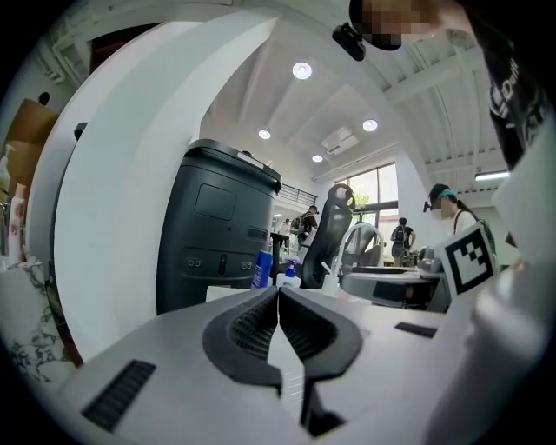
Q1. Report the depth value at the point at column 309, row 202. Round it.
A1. Roughly 666 cm

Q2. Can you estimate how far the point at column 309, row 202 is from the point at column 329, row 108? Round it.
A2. Roughly 431 cm

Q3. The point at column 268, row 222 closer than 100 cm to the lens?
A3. Yes

